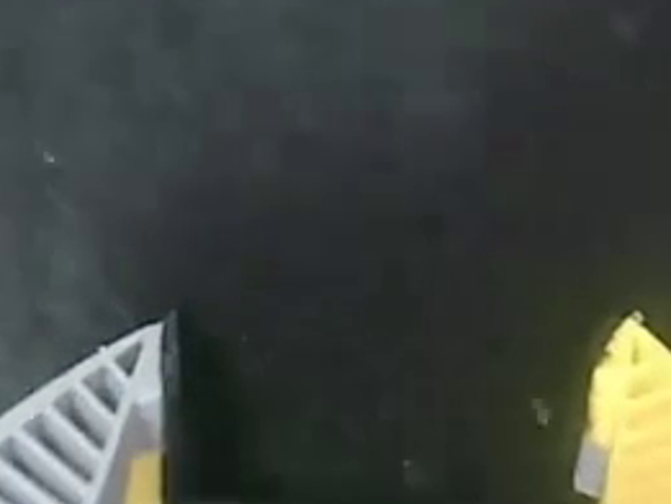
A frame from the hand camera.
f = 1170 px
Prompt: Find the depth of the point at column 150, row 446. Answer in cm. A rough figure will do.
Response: 11 cm

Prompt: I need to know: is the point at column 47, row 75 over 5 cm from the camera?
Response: yes

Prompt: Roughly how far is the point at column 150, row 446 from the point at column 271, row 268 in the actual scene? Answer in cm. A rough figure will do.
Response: 2 cm

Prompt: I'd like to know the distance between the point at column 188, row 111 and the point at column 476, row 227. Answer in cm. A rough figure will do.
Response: 3 cm

